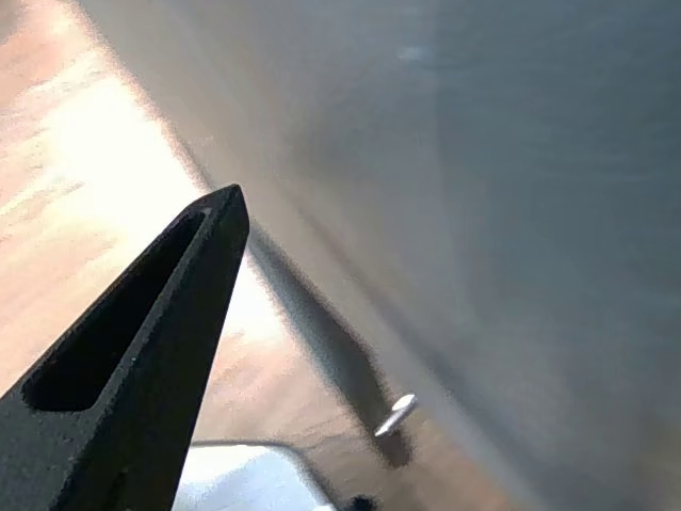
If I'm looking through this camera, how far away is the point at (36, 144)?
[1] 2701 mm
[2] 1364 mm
[2] 1364 mm
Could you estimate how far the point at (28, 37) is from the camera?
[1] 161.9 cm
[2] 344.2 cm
[1] 161.9 cm
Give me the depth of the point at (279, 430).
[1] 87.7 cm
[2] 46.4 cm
[1] 87.7 cm
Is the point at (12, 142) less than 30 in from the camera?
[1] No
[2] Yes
[1] No
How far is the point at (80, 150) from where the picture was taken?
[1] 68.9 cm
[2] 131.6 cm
[2] 131.6 cm
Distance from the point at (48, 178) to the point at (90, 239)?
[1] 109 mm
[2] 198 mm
[2] 198 mm
